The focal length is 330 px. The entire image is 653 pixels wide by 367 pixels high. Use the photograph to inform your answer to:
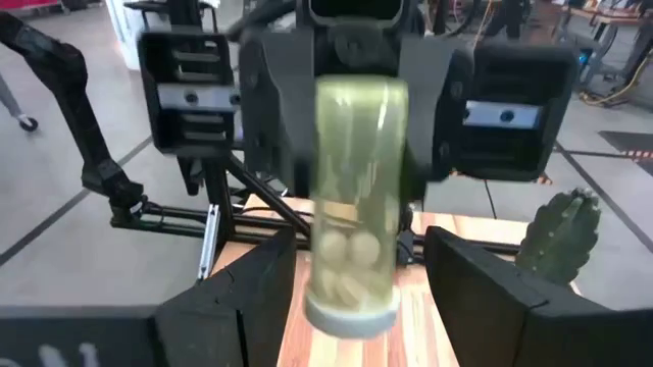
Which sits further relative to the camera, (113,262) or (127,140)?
(127,140)

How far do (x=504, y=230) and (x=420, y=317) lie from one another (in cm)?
35.4

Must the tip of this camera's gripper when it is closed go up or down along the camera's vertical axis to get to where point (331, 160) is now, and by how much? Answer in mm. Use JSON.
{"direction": "up", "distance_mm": 25}

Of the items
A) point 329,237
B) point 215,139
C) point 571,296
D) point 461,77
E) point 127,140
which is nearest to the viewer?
point 571,296

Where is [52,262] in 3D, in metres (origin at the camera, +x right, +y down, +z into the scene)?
(-1.514, 0.416, 1.779)

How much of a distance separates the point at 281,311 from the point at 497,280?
2.08 inches

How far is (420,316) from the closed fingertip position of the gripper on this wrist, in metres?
0.592

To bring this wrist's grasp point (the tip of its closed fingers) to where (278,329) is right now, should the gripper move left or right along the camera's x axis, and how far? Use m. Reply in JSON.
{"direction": "left", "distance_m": 0.024}

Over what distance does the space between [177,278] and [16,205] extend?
1.363 metres

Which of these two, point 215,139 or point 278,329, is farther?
point 215,139

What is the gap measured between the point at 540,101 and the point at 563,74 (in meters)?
0.014

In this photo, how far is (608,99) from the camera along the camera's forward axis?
3.926 m

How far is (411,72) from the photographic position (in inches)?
4.78

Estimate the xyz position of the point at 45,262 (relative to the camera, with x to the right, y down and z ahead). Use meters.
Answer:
(-1.551, 0.416, 1.777)

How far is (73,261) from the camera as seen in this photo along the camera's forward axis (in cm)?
179.2

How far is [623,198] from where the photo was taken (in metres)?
2.532

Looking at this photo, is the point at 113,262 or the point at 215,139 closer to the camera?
the point at 215,139

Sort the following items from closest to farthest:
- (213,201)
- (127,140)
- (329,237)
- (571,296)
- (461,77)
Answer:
(571,296) → (329,237) → (461,77) → (213,201) → (127,140)

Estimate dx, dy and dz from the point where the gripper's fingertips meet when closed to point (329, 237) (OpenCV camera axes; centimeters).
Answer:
(-1.1, -0.6, -2.7)

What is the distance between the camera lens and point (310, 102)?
0.320ft

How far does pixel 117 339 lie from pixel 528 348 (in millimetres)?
64

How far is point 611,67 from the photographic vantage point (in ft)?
12.992

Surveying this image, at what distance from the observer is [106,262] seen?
5.890 ft

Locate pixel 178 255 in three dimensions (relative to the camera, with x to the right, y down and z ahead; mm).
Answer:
(-860, 392, 1862)

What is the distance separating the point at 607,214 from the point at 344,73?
2.997 meters

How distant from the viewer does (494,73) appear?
0.151 meters

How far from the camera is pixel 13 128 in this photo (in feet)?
9.738
